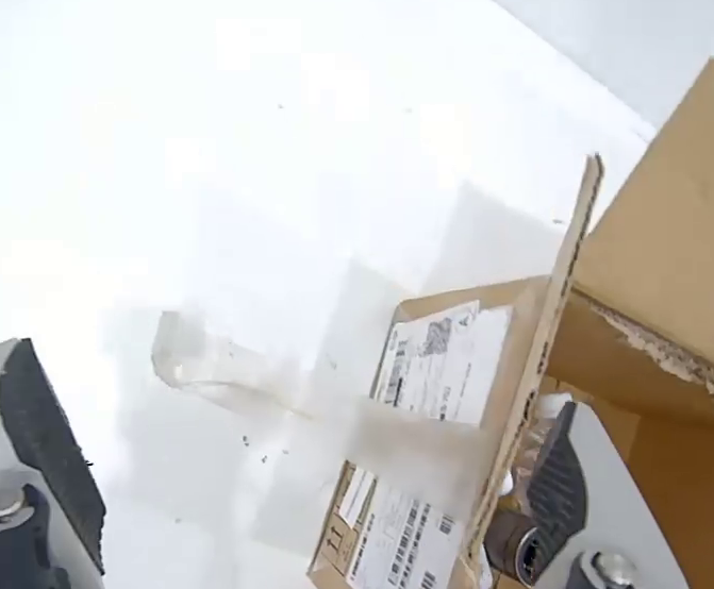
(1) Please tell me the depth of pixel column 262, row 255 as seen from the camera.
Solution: about 39.0 centimetres
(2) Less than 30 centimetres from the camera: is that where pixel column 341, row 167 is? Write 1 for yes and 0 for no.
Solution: 0
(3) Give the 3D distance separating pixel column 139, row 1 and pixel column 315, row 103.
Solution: about 14.5 centimetres
